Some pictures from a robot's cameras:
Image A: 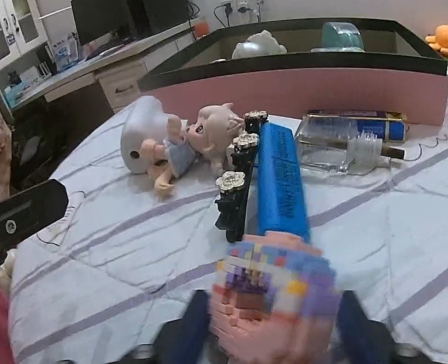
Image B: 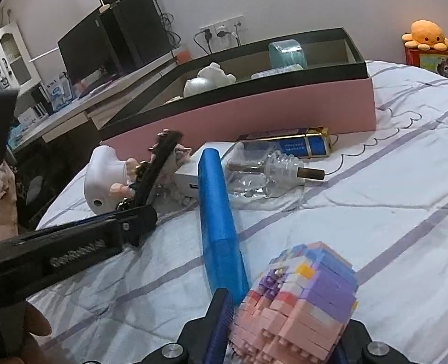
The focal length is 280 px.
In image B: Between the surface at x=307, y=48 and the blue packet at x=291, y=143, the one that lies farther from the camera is the surface at x=307, y=48.
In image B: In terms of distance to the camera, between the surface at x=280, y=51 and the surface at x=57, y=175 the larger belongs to the surface at x=57, y=175.
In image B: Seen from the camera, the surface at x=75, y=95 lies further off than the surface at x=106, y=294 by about 1.762 m.
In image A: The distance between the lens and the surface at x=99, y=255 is 0.171 m.
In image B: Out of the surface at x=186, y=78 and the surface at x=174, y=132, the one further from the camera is the surface at x=186, y=78.
